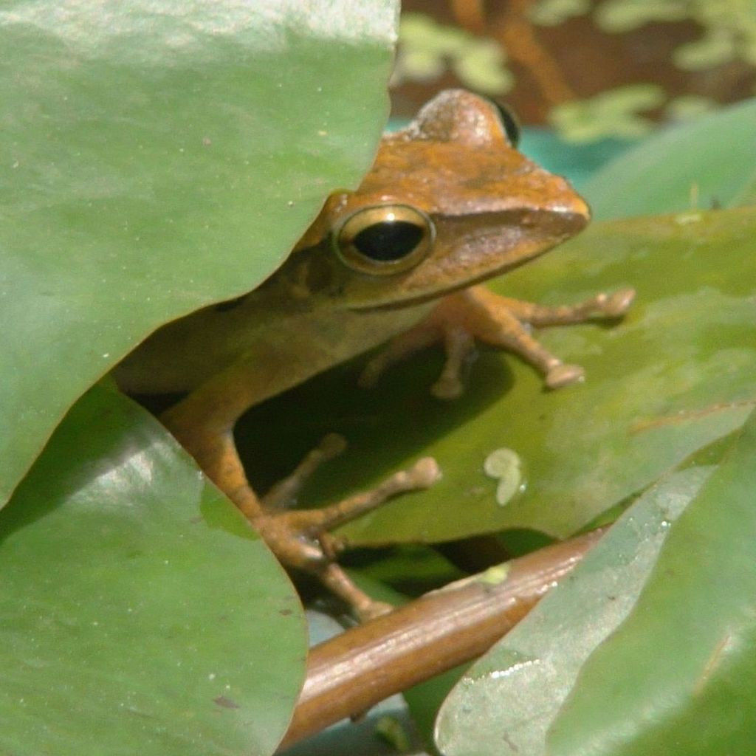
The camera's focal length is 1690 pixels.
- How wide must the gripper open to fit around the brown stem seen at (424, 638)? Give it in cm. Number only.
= 0.4
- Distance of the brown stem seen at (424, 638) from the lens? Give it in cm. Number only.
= 9.8
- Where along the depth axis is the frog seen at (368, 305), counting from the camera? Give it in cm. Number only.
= 11.5
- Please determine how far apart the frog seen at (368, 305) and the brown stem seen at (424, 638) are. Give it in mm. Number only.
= 27
